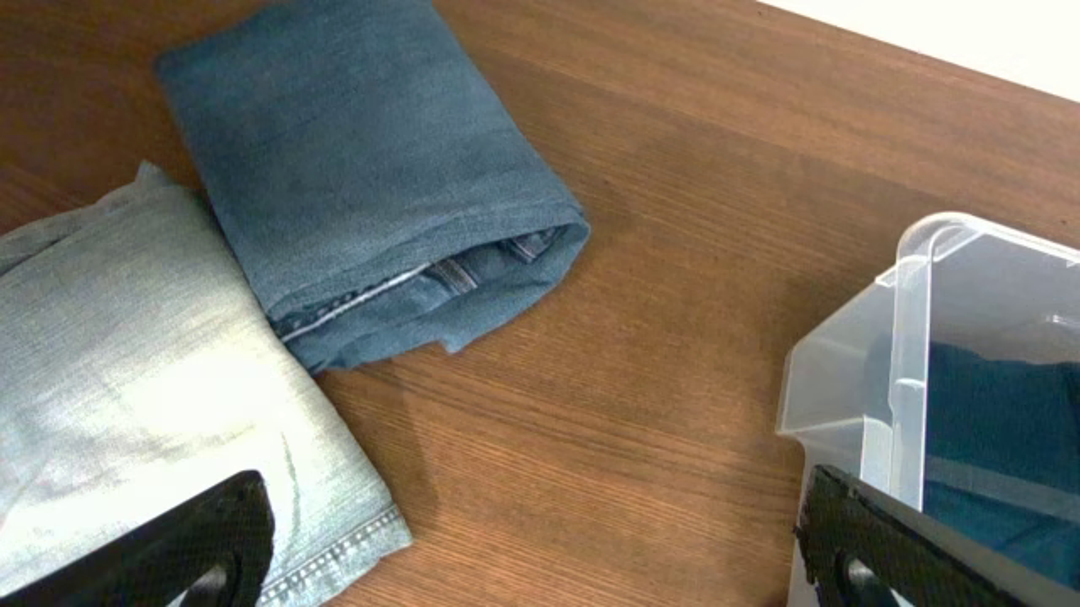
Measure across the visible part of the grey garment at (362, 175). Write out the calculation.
Real size ≈ 18.1 cm
Edges: (230, 242), (501, 107)
Size in pixels = √((501 - 230)² + (242 - 107)²) = 303 px
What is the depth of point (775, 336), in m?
0.366
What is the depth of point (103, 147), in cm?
36.6
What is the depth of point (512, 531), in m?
0.307
